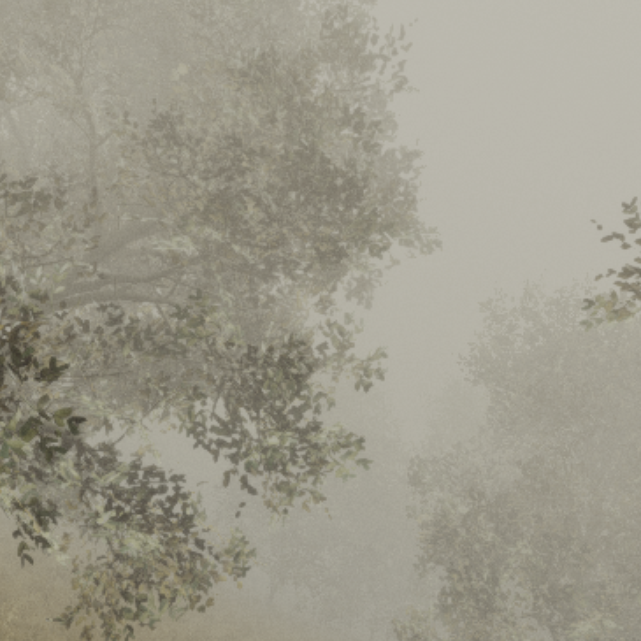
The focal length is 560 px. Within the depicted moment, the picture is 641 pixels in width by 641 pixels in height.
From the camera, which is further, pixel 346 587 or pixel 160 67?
pixel 346 587

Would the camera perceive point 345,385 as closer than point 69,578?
No

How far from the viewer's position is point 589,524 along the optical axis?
698 inches

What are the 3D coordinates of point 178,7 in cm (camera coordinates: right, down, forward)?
(-289, -638, 1077)

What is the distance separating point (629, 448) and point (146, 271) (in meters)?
15.4

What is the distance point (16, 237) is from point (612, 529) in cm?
1755

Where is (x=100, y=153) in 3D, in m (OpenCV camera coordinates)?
(-5.72, -4.42, 14.28)

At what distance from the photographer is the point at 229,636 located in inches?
772

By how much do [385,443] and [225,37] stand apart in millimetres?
31940

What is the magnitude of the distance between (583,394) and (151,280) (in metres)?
12.4

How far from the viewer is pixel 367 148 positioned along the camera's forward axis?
891 centimetres

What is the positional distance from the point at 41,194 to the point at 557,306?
1742 cm

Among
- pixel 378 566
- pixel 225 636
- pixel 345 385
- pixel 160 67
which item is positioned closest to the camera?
pixel 160 67

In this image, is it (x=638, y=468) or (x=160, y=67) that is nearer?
(x=160, y=67)

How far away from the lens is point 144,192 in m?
12.6

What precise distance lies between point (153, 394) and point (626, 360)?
1346 cm

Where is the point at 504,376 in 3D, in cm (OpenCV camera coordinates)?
(633, 179, 1959)

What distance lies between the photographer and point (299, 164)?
8.36m

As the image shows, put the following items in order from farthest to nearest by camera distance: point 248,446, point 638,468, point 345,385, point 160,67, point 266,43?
point 345,385 > point 638,468 > point 160,67 > point 266,43 > point 248,446

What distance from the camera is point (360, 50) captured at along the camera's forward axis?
952 cm
